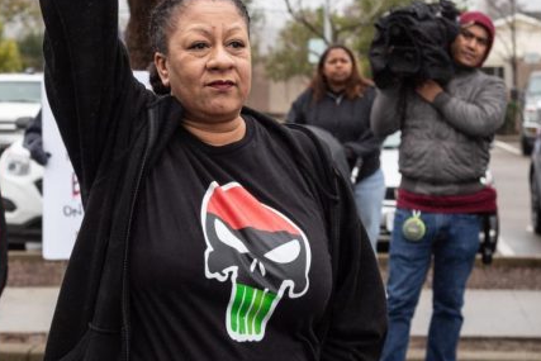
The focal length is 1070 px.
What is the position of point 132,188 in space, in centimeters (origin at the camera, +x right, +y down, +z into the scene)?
(-29, 2, 225)

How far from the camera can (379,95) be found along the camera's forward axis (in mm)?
5733

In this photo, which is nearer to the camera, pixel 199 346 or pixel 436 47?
pixel 199 346

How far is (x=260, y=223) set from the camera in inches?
90.0

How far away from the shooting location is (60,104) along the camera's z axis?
7.54 feet

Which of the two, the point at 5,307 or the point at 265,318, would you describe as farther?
the point at 5,307

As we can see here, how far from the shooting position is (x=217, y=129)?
2416 mm

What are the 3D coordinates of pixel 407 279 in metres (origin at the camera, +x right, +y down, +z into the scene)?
(0.71, 0.52, 5.63)

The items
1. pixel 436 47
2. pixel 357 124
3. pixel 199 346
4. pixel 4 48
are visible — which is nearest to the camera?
pixel 199 346

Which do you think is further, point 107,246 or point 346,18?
point 346,18

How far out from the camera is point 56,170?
608 cm

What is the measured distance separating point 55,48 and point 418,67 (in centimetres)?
344

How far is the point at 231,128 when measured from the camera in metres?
2.44

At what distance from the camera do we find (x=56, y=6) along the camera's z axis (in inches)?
86.4

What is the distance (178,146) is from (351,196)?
448mm

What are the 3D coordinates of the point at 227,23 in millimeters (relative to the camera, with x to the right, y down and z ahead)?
(-95, -347, 2354)

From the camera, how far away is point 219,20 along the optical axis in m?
2.34

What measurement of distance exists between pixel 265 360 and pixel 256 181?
39cm

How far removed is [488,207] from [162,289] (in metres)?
3.75

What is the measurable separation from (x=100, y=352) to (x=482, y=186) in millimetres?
3829

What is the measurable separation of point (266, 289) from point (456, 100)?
11.4 feet

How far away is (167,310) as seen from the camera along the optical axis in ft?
7.27

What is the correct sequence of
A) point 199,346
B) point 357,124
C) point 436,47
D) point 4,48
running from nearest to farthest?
point 199,346, point 436,47, point 357,124, point 4,48
